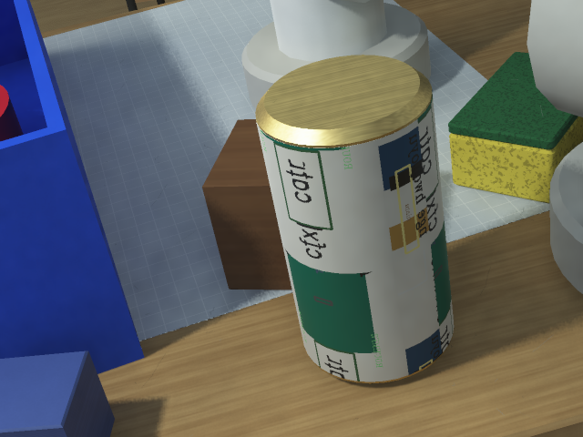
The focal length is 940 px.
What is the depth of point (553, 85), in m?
0.39
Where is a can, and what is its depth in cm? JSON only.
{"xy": [361, 214], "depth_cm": 33.9}
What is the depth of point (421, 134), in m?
0.34
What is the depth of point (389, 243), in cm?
34.8
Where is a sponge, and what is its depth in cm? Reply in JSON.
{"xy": [511, 136], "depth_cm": 46.3}
